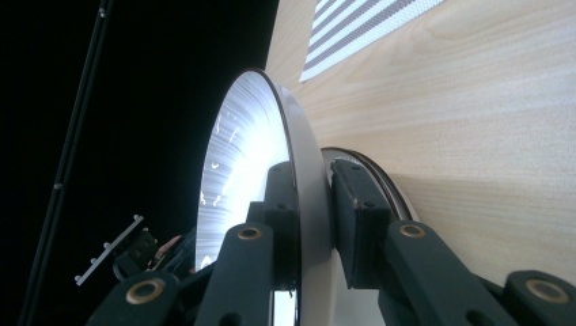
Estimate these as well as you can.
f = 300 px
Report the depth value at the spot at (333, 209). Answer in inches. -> 4 in
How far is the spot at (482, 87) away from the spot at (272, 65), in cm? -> 39 cm
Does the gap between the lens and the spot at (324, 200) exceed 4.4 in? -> no
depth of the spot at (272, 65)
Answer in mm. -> 498 mm
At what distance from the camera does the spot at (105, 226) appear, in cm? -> 110 cm
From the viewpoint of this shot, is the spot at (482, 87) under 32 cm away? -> yes
